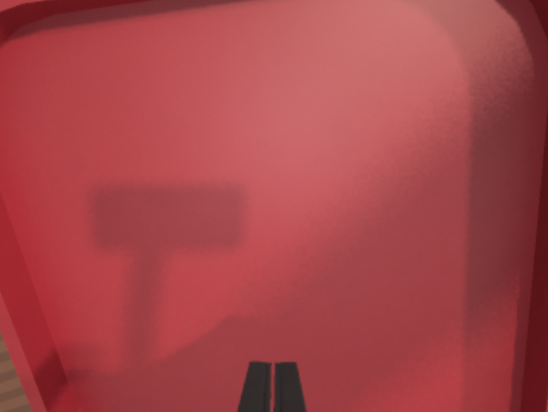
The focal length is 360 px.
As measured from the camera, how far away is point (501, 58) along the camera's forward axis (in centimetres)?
12.9

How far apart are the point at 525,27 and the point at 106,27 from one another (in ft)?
0.494

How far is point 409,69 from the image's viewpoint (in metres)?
0.132

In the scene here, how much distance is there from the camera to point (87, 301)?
0.169m

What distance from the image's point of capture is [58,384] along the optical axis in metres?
0.177

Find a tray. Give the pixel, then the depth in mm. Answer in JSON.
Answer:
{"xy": [286, 210], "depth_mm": 151}

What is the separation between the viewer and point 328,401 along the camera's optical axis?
17.9 centimetres

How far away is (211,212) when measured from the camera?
153mm

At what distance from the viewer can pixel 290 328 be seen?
0.550ft

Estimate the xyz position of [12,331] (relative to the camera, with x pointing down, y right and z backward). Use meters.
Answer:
(0.053, -0.110, -0.156)

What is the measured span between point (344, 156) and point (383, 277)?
56mm

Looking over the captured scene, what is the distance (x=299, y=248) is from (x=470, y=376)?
0.342 feet

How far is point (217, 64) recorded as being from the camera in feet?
0.444

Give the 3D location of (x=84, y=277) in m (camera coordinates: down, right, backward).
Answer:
(0.032, -0.085, -0.165)
